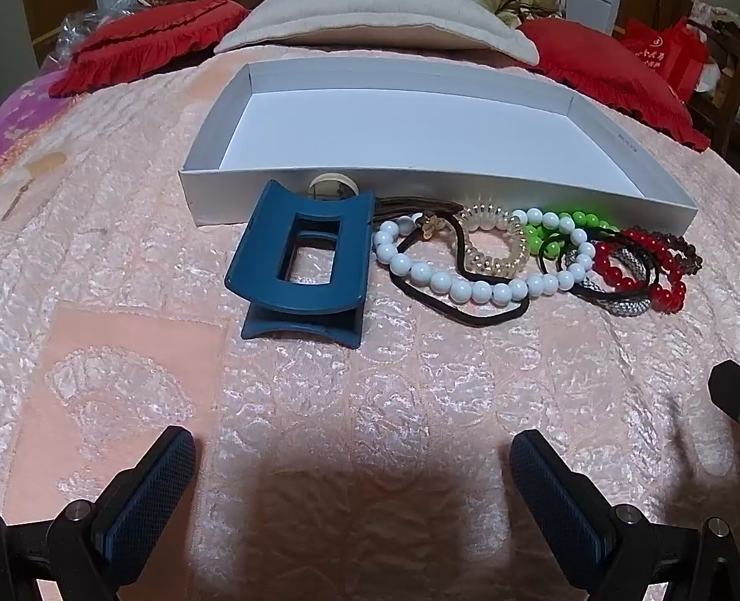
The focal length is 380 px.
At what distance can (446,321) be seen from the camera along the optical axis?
0.150 m

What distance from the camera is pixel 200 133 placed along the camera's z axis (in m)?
0.185

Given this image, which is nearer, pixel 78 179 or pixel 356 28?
pixel 78 179

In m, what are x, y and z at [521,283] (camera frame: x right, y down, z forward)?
(0.066, -0.008, 0.156)

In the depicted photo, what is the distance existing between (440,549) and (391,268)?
11.0cm

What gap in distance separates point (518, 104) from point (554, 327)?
287 millimetres

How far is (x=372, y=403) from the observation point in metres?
0.125

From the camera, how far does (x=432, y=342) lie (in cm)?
14.3

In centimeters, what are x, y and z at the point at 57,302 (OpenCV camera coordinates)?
(-15.7, -0.3, 14.3)

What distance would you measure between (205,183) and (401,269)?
99 mm

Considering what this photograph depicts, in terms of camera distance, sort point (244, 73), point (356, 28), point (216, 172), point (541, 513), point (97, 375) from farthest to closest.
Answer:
1. point (356, 28)
2. point (244, 73)
3. point (216, 172)
4. point (97, 375)
5. point (541, 513)

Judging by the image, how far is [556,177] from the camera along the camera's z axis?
0.235 meters

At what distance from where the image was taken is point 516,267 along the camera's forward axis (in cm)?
17.0

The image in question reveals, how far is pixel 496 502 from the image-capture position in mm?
104

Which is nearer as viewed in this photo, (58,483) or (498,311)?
(58,483)

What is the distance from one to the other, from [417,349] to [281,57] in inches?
16.48

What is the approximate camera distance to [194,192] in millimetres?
164
